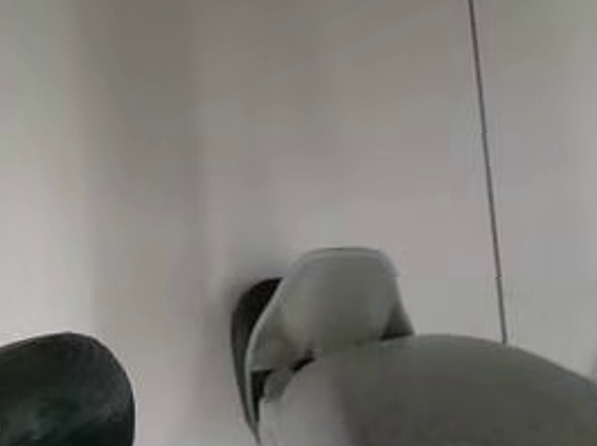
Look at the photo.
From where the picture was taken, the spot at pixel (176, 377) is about 61 centimetres away.
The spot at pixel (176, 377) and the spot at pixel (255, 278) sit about 8 centimetres from each other.
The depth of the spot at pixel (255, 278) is 62 centimetres.
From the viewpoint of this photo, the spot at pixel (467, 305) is 63 centimetres away.
